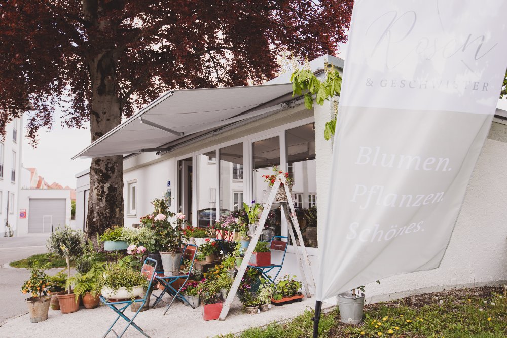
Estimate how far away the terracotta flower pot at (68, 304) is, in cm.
492.6
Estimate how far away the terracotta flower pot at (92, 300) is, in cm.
508.6
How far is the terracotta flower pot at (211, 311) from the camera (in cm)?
436.3
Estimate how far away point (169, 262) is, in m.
4.82
